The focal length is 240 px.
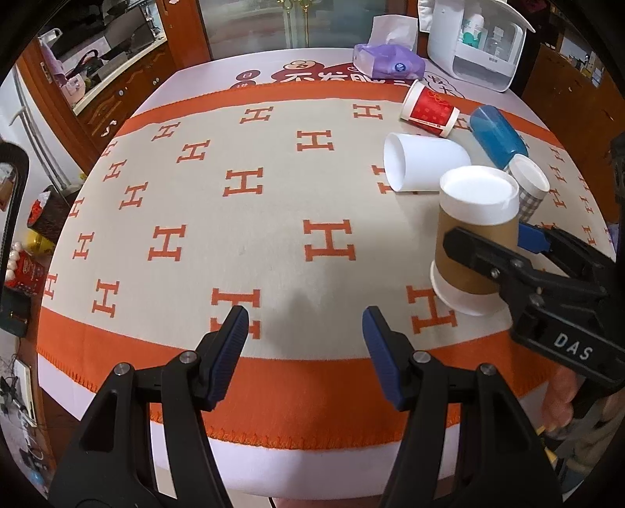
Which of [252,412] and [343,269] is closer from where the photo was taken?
[252,412]

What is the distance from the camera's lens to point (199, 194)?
0.264 metres

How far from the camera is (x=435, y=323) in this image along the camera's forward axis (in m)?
0.185

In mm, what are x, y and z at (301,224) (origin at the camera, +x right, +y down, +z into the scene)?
(-5, -22, 238)

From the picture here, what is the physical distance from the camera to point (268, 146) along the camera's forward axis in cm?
29.6

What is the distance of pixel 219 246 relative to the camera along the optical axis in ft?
0.757

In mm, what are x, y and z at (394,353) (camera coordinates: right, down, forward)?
(32, 39, 77)

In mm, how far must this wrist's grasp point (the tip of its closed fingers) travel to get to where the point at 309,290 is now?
76

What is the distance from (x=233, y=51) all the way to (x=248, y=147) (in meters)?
0.560

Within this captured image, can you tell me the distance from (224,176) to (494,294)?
297mm

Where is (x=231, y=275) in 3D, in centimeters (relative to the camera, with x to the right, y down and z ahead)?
(-7.0, 2.7, 21.6)

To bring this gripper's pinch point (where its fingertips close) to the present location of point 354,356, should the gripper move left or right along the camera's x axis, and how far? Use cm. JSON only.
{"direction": "right", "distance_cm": 3.9}

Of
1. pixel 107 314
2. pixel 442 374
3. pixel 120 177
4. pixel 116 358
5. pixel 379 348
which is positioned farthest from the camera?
pixel 120 177

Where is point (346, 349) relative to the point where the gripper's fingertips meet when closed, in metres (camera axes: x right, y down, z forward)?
(0.032, 0.049, 0.051)

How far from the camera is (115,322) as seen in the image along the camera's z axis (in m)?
0.194

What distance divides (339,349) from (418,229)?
0.466 feet

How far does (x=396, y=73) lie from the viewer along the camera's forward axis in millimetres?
383

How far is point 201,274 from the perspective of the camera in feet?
0.713

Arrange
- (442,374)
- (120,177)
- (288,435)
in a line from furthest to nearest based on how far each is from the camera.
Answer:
(120,177) > (288,435) > (442,374)

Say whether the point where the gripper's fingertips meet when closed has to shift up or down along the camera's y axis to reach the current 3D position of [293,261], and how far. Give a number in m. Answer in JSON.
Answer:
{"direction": "up", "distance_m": 0.021}

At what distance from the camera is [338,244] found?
22.6 centimetres

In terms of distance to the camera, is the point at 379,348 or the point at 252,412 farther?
the point at 252,412

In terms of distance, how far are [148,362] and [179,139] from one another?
1.072 feet

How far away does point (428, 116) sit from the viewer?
0.274m

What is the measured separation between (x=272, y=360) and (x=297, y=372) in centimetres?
2.2

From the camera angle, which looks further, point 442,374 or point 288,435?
point 288,435

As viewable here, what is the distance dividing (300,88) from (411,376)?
462 mm
